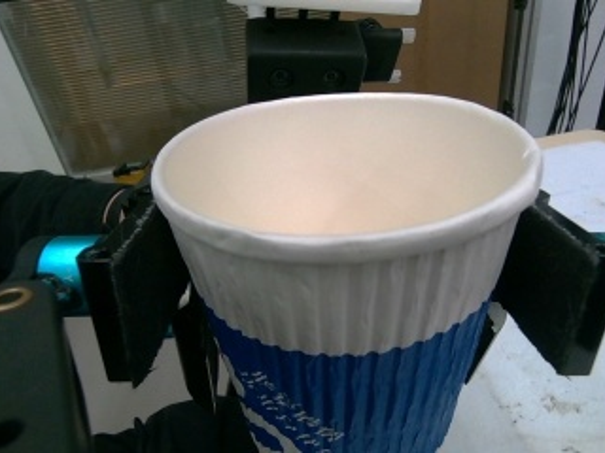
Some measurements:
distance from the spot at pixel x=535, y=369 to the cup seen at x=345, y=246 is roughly twenty-nine centimetres
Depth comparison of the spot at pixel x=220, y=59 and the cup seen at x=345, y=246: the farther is the spot at pixel x=220, y=59.
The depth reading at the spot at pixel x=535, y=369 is twenty-nine centimetres.
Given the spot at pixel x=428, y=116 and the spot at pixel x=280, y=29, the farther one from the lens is the spot at pixel x=280, y=29.
